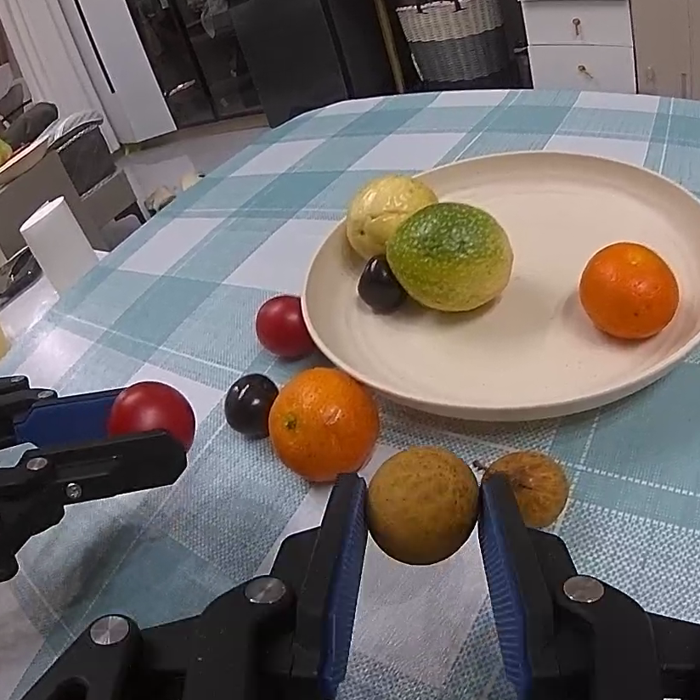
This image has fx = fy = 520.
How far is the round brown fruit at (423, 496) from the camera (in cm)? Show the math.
Actual span: about 2.7 cm
Edge pixels: (423, 447), (423, 564)
Apparent span = 564 - 447 = 117 px
Distance from the camera = focal length * actual span / apparent span = 520 * 2.7 / 117 = 12.0 cm
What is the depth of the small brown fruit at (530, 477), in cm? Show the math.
Actual span: about 2.3 cm
Edge pixels: (513, 453), (558, 516)
Apparent span = sqrt((558 - 513)^2 + (516 - 453)^2) = 77 px
Distance from the camera = focal length * actual span / apparent span = 520 * 2.3 / 77 = 15.5 cm
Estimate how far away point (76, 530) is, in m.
0.197
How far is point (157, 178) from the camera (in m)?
2.227
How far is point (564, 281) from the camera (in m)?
0.236
